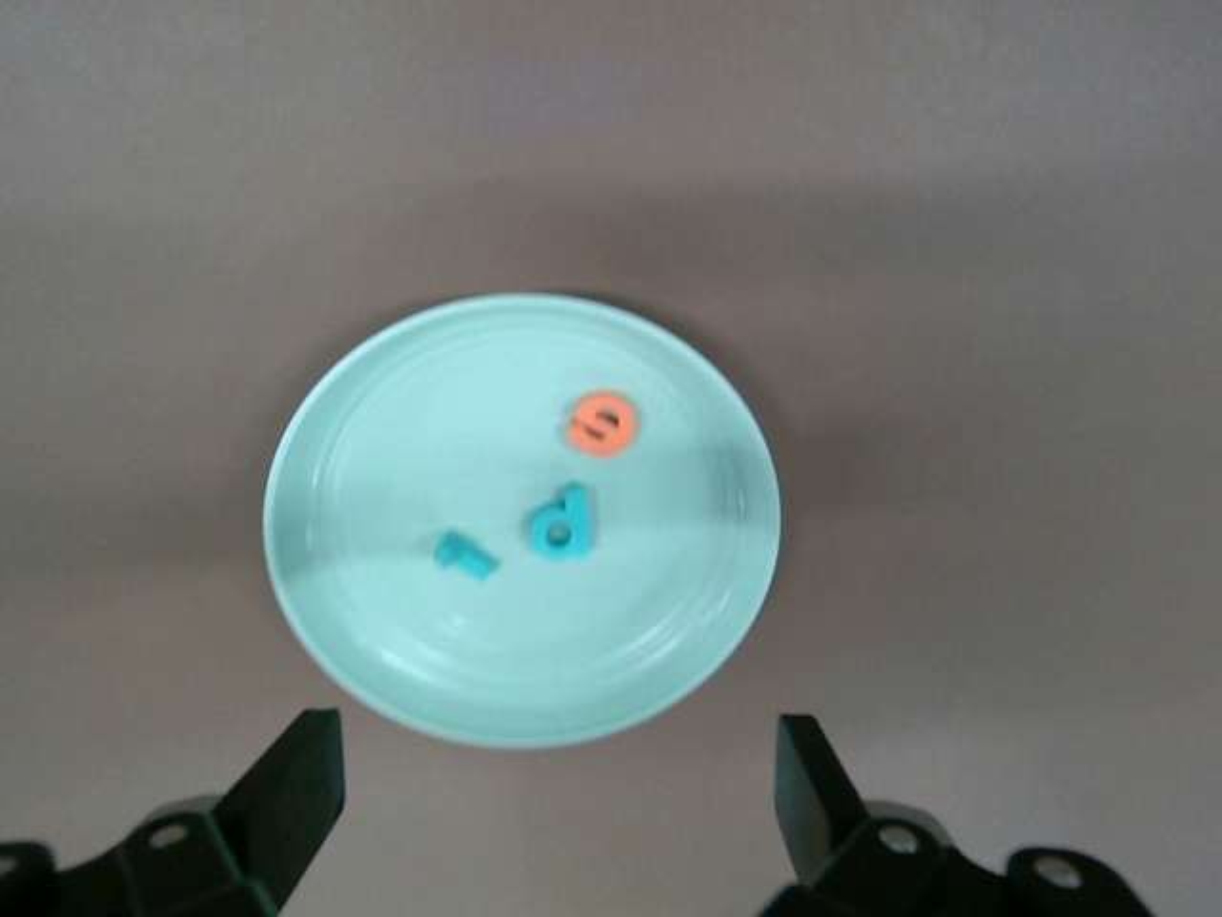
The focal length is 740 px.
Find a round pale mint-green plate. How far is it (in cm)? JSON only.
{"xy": [430, 434], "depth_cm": 28.7}
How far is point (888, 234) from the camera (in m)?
0.28
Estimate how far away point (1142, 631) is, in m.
0.37
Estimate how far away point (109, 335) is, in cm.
26.7
